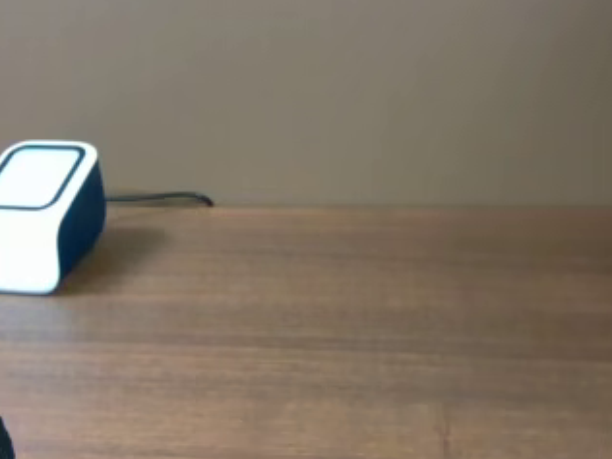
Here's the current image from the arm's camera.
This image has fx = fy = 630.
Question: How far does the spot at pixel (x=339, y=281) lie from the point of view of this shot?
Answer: Looking through the camera, the spot at pixel (x=339, y=281) is about 19.8 inches away.

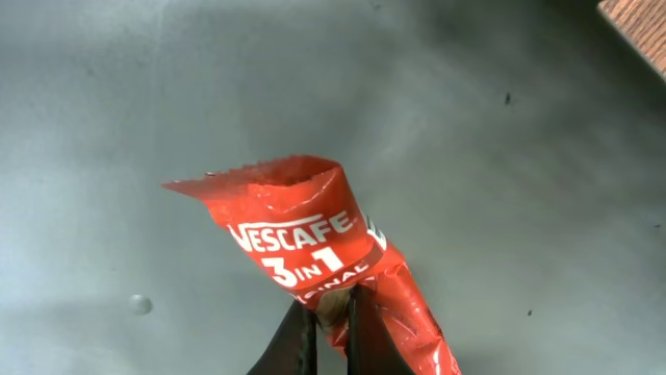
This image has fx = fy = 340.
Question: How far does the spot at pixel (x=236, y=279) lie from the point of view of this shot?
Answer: Looking through the camera, the spot at pixel (x=236, y=279) is about 5.0 inches away.

